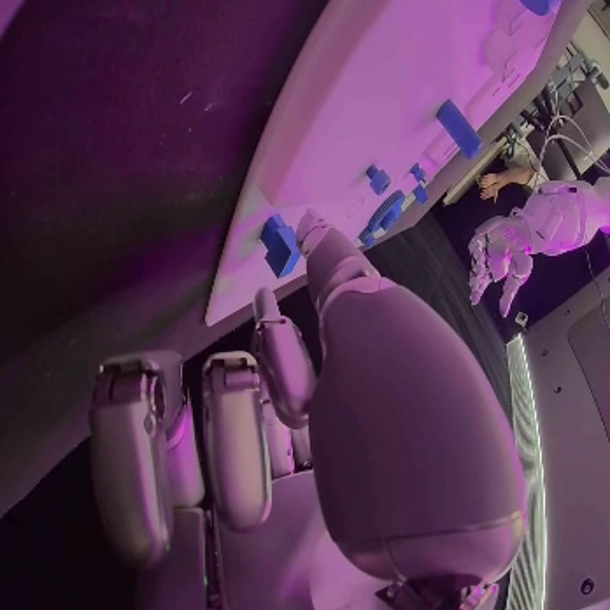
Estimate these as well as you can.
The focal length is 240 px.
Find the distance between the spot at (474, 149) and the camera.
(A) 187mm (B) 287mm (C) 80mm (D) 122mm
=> D
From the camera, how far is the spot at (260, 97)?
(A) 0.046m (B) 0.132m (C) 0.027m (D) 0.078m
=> D
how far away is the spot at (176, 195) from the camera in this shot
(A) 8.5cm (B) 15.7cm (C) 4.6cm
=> A
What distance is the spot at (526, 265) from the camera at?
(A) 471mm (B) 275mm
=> B
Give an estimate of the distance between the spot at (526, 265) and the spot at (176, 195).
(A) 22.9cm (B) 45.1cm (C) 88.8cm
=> B
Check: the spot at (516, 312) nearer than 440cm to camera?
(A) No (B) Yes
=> B
